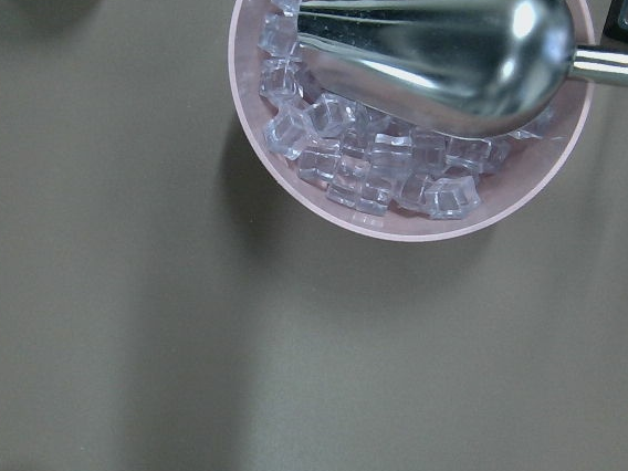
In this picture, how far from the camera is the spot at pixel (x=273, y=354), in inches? 14.4 in
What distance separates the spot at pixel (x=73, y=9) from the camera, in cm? 36.7 cm
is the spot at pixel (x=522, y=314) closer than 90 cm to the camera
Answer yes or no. yes
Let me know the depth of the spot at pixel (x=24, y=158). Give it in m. 0.365 m
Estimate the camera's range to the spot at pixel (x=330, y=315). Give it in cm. 36.6 cm
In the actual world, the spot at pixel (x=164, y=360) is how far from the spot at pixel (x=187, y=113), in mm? 177 mm
